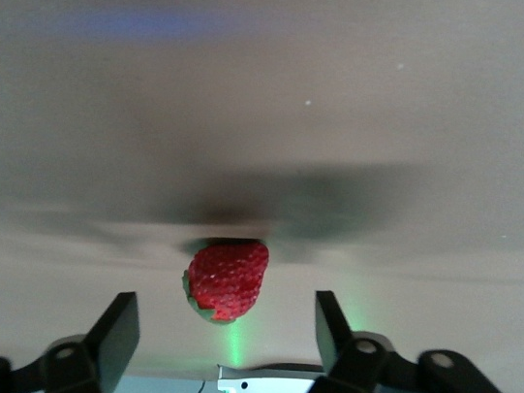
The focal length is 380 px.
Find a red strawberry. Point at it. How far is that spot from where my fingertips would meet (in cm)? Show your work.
Where the fingertips would meet: at (226, 303), depth ≈ 16.4 cm
Red strawberry: at (224, 276), depth ≈ 14.7 cm
Ahead = object depth - fingertip depth = 14.7 - 16.4 = -1.7 cm
Right of the fingertips ≈ 0.0 cm
Down from the fingertips ≈ -1.7 cm
Straight-line distance = sqrt(ahead^2 + right^2 + down^2) = sqrt((-1.7)^2 + 0.0^2 + (-1.7)^2) = 2.4 cm
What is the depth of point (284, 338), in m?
0.31
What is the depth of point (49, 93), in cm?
9.6
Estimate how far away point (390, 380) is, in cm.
10.0
